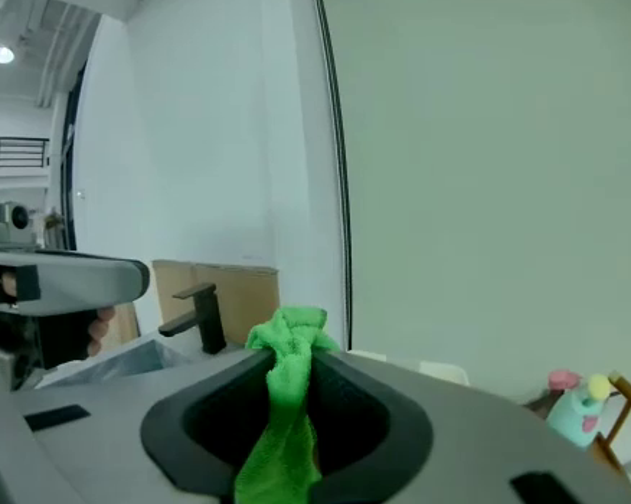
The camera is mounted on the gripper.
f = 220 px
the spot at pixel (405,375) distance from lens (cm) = 7.8
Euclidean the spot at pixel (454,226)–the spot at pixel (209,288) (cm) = 64.2
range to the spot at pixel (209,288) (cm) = 47.9
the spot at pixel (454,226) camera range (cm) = 52.9
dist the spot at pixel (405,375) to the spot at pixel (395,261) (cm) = 55.7
